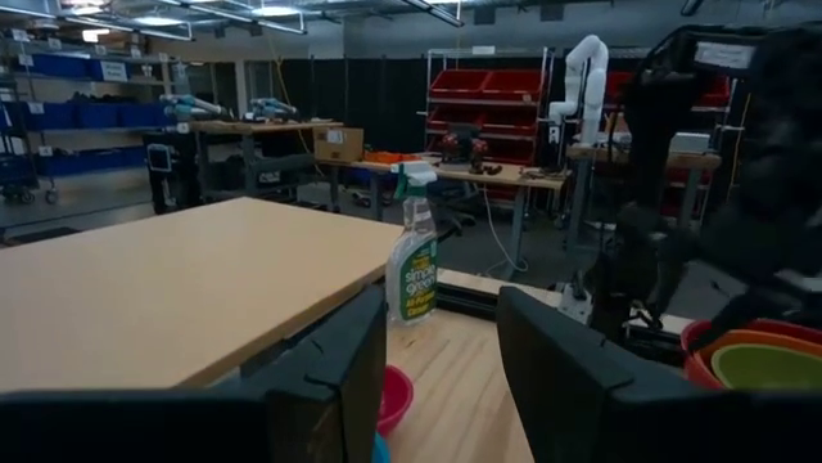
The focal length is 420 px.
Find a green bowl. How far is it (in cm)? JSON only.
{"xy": [752, 365], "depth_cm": 50.3}
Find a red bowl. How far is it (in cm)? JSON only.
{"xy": [398, 386], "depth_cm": 51.4}
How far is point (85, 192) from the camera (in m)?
3.888
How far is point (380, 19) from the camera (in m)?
5.191
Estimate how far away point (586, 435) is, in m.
0.066
